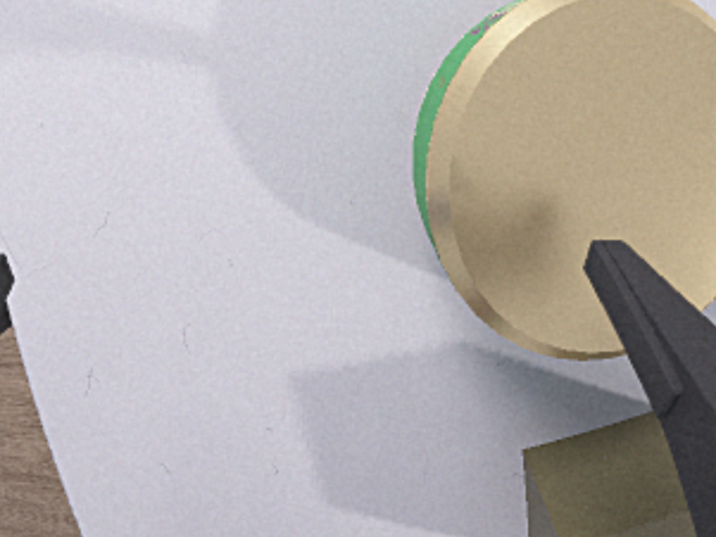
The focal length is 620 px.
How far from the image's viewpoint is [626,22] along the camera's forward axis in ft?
0.361

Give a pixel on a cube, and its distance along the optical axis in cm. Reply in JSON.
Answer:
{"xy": [610, 531], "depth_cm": 13.9}

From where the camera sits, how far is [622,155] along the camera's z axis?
0.119 m

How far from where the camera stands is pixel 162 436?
17.8 cm

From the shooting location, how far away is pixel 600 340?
0.433ft

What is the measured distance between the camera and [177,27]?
14.1 centimetres

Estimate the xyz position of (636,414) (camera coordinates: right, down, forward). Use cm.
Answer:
(8.7, 4.8, 18.0)

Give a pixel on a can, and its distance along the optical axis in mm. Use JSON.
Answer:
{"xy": [588, 158], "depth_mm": 119}

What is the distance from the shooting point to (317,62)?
0.475 ft

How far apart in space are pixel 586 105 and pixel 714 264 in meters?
0.050

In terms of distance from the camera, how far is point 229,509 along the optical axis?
7.39 inches

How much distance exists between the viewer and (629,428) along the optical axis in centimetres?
17.5

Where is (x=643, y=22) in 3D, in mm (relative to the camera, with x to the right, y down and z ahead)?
(59, -47, 110)

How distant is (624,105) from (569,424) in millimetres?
103
